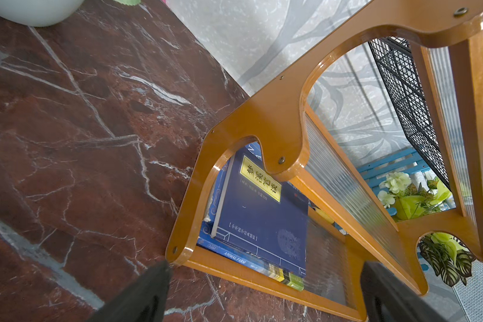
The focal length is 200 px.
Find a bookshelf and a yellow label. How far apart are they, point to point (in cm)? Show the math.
Bookshelf: pixel (412, 12), depth ≈ 15.1 cm
Yellow label: pixel (251, 171), depth ≈ 29.8 cm
Difference across the image ≈ 17.9 cm
Depth difference = 29.8 − 15.1 = 14.7 cm
Total distance = √(difference across the image² + depth difference²) = √(17.9² + 14.7²) = 23.2 cm
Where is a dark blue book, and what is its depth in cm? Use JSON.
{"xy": [261, 220], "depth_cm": 28.1}
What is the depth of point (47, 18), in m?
0.19
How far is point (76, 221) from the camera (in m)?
0.17
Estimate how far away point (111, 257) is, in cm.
17.8
